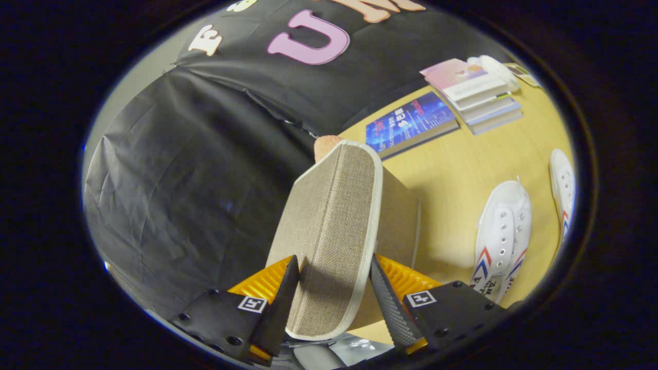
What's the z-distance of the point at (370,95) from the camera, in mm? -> Somewhere near 643 mm.
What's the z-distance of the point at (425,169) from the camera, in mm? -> Somewhere near 327 mm.
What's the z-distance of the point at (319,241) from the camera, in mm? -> Somewhere near 133 mm.
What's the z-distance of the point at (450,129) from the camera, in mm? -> Somewhere near 291 mm.
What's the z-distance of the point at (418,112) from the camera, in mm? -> Somewhere near 356 mm.
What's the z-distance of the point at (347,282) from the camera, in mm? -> Somewhere near 117 mm.
